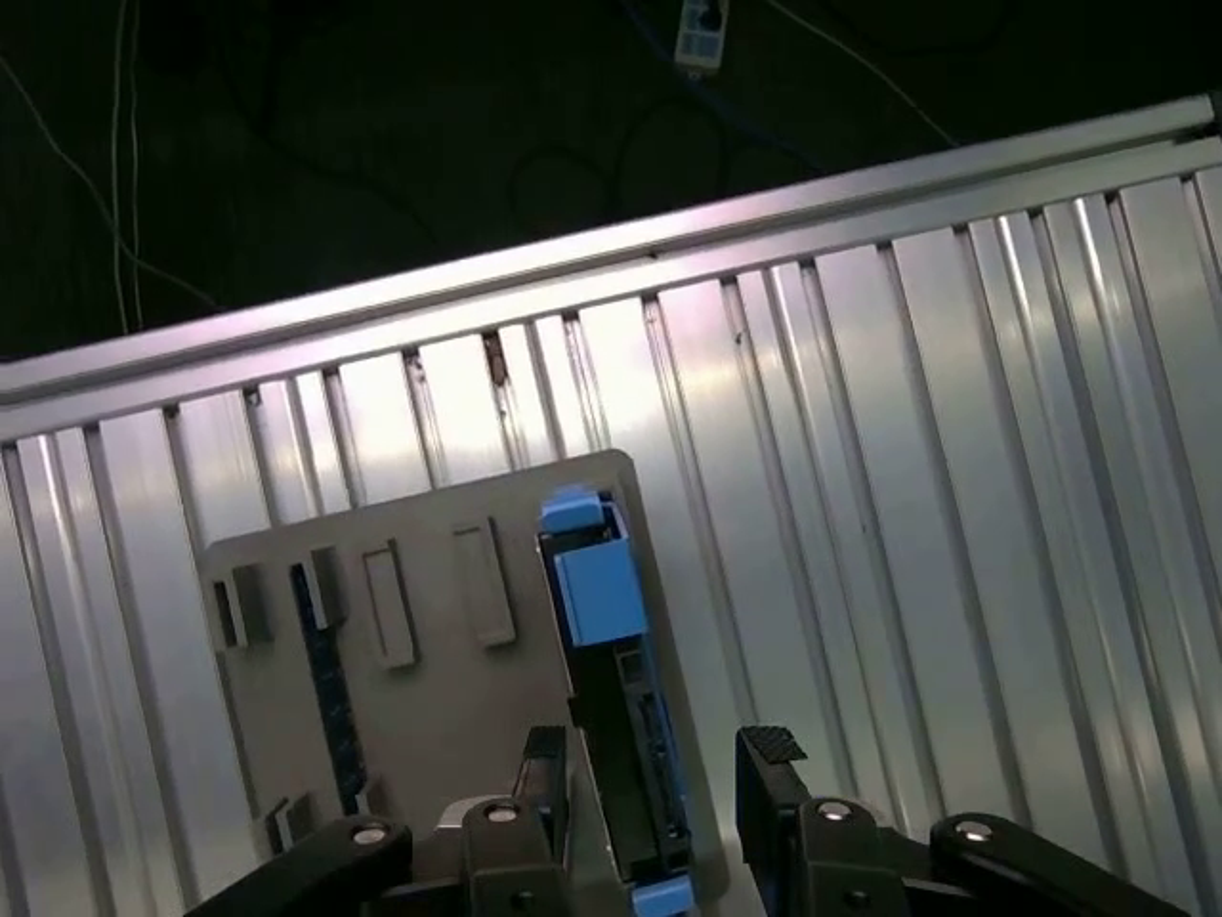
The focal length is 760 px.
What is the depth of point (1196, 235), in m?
0.380
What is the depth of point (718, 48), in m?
1.201
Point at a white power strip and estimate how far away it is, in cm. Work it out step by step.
Position in the image: (697, 46)
Endpoints: (679, 33), (724, 39)
Apparent size = √((724 − 679)² + (39 − 33)²) = 45 px
Actual size ≈ 7.3 cm
Distance from the camera = focal length × actual size / apparent size = 760 × 7.3 / 45 = 123.3 cm
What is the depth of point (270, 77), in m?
1.203
